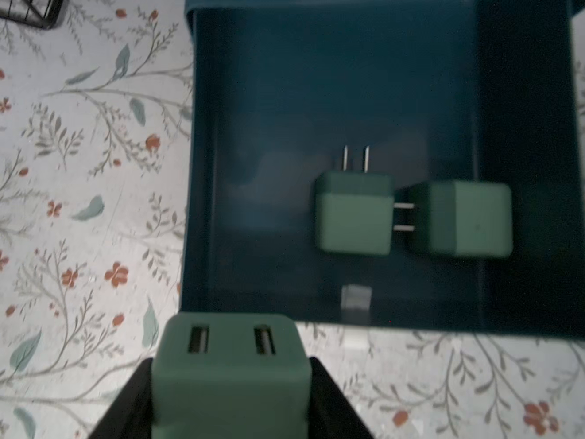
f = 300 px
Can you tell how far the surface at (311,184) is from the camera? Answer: Relative to the camera, the surface at (311,184) sits at a depth of 211 mm.
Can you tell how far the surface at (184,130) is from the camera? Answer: Relative to the camera, the surface at (184,130) sits at a depth of 205 mm.
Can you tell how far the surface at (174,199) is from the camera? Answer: Relative to the camera, the surface at (174,199) sits at a depth of 202 mm.
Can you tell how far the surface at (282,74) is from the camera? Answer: Relative to the camera, the surface at (282,74) sits at a depth of 212 mm.
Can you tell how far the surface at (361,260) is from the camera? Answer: Relative to the camera, the surface at (361,260) sits at a depth of 211 mm.
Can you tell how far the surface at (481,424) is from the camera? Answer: Relative to the camera, the surface at (481,424) sits at a depth of 212 mm.
